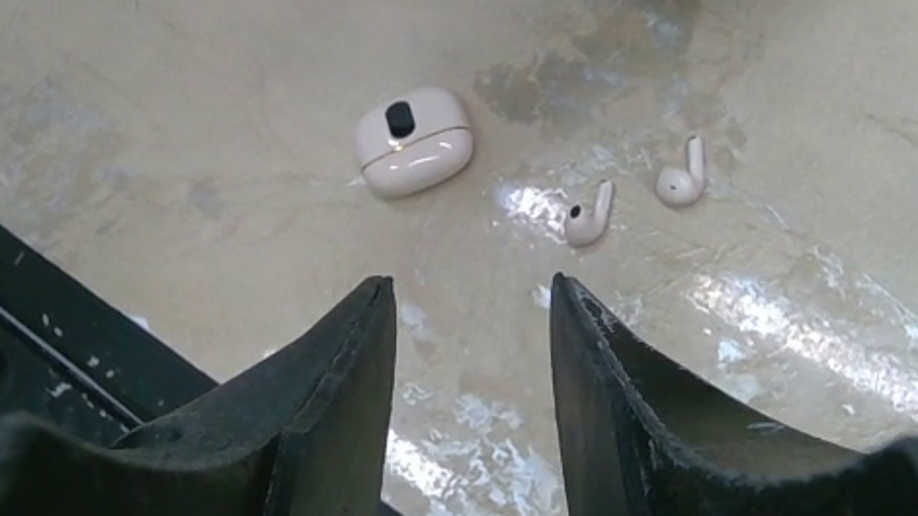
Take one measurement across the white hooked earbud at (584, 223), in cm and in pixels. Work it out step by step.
Real span: about 2.9 cm
Edges: (567, 241), (612, 195)
Span in pixels = sqrt((612 - 567)^2 + (241 - 195)^2) = 64 px
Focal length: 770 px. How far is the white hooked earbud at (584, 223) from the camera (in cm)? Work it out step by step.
Distance from the camera = focal length * real span / span in pixels = 770 * 2.9 / 64 = 34.9 cm
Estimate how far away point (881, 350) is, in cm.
28.7
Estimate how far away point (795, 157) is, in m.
0.316
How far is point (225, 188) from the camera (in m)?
0.388
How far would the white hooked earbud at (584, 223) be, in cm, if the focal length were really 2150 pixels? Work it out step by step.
Distance from the camera = focal length * real span / span in pixels = 2150 * 2.9 / 64 = 97.4 cm
